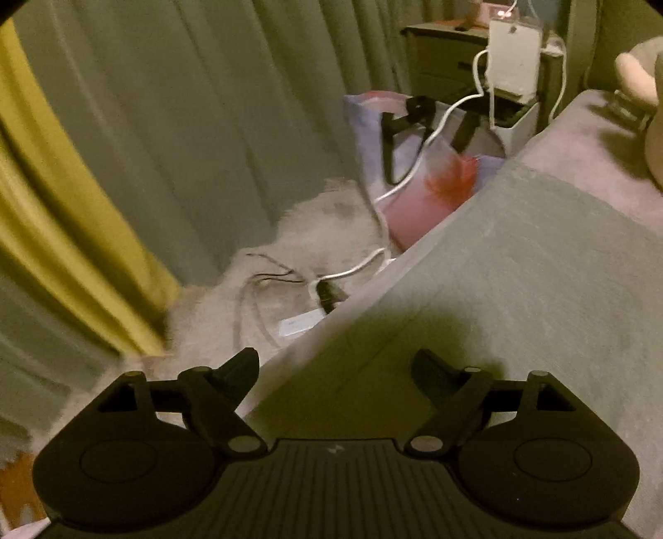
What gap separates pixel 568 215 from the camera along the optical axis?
0.190m

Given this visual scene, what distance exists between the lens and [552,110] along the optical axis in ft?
1.911

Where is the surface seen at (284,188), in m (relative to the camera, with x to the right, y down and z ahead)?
(-0.178, -0.339, 1.033)

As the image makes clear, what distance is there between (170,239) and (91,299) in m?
0.313

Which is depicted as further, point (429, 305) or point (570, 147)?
point (570, 147)

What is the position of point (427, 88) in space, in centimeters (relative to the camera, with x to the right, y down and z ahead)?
(36.0, -76.2, 97.4)

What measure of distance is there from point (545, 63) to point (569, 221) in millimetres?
714

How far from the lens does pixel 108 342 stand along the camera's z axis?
0.809 metres

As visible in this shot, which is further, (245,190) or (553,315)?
(245,190)

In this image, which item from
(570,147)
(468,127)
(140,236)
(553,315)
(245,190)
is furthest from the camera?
(245,190)

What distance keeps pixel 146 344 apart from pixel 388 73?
1.370 meters

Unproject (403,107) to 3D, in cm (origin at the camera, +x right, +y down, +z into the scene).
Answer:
(16.6, -42.9, 63.9)

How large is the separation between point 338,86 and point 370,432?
1.075 meters

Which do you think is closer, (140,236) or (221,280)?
(140,236)

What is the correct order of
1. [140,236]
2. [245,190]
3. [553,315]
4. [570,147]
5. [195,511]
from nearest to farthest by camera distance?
[195,511]
[553,315]
[570,147]
[140,236]
[245,190]

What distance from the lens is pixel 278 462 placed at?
0.051 meters

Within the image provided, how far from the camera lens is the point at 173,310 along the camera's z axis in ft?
3.192

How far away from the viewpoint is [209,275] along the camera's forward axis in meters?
0.982

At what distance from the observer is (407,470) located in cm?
4.9

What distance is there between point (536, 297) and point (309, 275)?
2.662 ft

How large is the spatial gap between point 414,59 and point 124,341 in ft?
4.786

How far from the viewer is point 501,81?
2.044 feet

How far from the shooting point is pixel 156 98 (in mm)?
579
